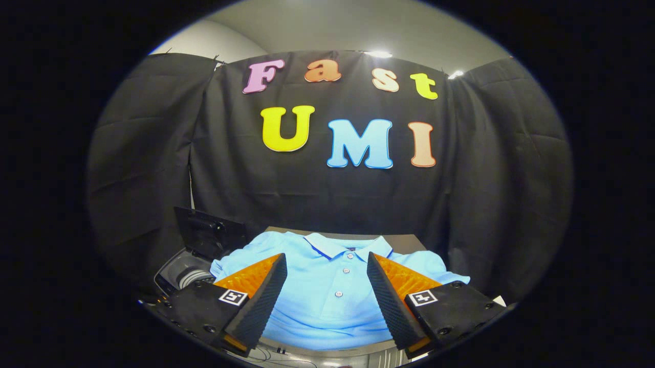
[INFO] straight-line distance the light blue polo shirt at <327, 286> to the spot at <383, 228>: 80.4 cm.
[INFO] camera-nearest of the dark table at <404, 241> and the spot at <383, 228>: The dark table at <404, 241>.
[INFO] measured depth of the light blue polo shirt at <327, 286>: 19.1 cm.
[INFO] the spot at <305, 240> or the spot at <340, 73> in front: The spot at <305, 240>.
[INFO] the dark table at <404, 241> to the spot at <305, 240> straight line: 23.2 cm.
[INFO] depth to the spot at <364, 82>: 78.2 cm.
